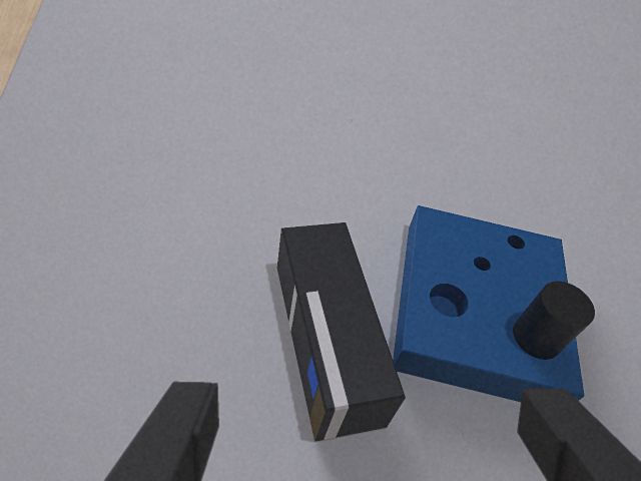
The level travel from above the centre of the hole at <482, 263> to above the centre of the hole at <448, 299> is 2.8 cm.
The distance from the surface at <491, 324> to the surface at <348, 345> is 6.6 cm.
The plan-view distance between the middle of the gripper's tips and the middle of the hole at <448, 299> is 9.7 cm.
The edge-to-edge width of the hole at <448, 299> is 1.7 cm.
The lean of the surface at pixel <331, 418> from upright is 0 deg.
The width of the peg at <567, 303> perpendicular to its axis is 2.0 cm.
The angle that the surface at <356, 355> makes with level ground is 0 deg.
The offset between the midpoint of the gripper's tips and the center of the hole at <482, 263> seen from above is 12.5 cm.
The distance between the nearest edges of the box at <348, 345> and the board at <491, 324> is 0.9 cm.
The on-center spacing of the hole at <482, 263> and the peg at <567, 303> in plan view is 3.9 cm.
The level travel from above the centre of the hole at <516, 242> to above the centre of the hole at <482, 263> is 2.5 cm.
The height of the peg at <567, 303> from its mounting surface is 2.5 cm.
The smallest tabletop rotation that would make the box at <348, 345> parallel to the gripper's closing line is 76 deg.
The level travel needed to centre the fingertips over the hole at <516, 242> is 14.9 cm.
